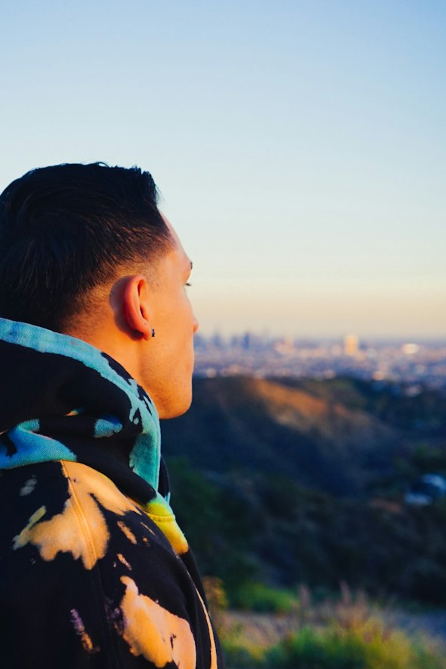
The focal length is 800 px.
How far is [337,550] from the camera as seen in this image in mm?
24626

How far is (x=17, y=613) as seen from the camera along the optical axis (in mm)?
1053

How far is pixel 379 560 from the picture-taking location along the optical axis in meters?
24.5

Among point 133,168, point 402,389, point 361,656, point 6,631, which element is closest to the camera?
point 6,631

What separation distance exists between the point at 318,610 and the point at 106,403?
12.3m

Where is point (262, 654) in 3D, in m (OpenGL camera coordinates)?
(0.36, -2.95, -7.29)

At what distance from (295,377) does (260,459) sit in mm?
17655

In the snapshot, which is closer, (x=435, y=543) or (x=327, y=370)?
(x=435, y=543)

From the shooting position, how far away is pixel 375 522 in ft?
90.1

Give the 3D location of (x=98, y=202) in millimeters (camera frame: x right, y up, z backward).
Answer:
(-234, 246, -1490)

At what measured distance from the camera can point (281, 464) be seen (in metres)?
43.8

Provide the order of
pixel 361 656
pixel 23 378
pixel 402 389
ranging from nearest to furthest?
pixel 23 378
pixel 361 656
pixel 402 389

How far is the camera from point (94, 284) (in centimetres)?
145

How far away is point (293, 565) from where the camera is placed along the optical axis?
892 inches

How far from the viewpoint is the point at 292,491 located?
2883 cm

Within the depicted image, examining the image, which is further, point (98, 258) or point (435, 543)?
point (435, 543)

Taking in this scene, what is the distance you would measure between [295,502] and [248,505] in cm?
293

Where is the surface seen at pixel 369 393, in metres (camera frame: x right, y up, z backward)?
(11.24, -4.58, -62.52)

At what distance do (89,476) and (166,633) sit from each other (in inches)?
10.2

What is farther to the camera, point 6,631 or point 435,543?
point 435,543

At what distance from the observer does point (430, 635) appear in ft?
42.9

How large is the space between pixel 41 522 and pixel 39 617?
0.13 meters
